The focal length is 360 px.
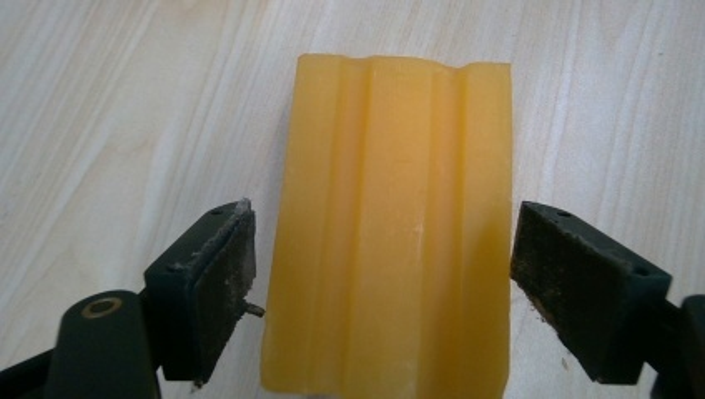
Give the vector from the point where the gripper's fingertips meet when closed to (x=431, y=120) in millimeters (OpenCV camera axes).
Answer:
(15, -32, 0)

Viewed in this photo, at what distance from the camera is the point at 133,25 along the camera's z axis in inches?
6.34

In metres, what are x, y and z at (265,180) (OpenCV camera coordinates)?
(-0.035, -0.008, 0.145)

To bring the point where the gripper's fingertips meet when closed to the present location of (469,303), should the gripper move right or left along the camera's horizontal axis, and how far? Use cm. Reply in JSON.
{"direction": "right", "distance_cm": 2.4}

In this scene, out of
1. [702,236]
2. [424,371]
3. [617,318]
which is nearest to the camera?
[617,318]

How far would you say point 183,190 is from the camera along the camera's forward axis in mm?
146

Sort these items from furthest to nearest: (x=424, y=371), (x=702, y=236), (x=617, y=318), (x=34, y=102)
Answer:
(x=34, y=102), (x=702, y=236), (x=424, y=371), (x=617, y=318)

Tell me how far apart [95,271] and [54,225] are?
0.028 meters

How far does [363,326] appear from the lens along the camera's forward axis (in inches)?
4.07

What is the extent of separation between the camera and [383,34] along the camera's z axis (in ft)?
0.503

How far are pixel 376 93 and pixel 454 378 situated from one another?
3.45 inches

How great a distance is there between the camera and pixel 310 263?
0.107 m

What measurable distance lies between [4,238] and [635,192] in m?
0.251

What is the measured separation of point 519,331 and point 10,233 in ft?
0.670

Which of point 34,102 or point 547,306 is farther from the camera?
point 34,102

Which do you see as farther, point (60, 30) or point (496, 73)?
point (60, 30)

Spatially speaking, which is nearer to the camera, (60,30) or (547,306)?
(547,306)

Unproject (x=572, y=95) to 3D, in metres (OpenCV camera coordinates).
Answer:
(0.088, -0.042, 0.144)

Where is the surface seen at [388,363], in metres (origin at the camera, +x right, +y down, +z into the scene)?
(0.010, 0.046, 0.102)

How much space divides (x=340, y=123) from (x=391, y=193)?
2.8 cm

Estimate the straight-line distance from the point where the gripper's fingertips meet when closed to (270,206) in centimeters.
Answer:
5.2

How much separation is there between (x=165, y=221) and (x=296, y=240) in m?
0.069

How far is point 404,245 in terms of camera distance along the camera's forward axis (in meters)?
0.107

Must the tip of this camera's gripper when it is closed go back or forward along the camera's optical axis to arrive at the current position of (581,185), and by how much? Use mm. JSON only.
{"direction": "forward", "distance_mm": 24}

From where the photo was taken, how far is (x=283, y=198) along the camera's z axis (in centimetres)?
11.1

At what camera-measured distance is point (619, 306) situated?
64 millimetres

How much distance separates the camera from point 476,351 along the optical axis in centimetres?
10.1
